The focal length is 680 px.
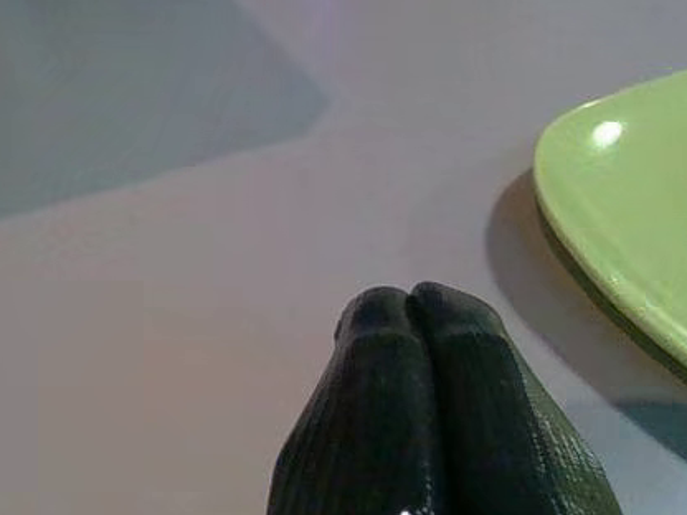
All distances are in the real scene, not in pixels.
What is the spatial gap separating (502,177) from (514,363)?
15.6cm

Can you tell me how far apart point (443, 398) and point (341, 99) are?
0.234 metres

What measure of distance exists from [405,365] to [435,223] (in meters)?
0.139

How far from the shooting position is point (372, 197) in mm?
224

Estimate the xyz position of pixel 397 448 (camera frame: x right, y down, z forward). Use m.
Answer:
(0.005, 0.018, 0.062)

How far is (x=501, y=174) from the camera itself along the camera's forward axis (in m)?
0.221

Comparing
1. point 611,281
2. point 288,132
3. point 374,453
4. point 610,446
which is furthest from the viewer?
point 288,132

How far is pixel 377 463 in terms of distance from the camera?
61mm

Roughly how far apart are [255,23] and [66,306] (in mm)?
239

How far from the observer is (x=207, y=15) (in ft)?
1.333

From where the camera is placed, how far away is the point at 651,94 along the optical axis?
0.789ft

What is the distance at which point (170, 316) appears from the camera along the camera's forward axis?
0.190 m

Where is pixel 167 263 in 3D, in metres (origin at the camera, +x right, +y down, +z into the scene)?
(-0.054, 0.002, 0.210)

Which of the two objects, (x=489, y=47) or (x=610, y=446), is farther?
(x=489, y=47)

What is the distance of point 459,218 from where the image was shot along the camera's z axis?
0.207 m

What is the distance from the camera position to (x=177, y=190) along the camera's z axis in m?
0.244

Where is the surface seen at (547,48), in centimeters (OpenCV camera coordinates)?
(9.3, -9.5, 30.4)

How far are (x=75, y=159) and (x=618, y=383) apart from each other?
223 millimetres

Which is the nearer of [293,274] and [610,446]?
[610,446]

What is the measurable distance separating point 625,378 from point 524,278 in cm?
4.0

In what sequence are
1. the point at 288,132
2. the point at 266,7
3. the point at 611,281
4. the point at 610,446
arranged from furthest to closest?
1. the point at 266,7
2. the point at 288,132
3. the point at 611,281
4. the point at 610,446

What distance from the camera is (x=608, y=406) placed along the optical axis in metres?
0.145

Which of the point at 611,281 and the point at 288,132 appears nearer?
the point at 611,281
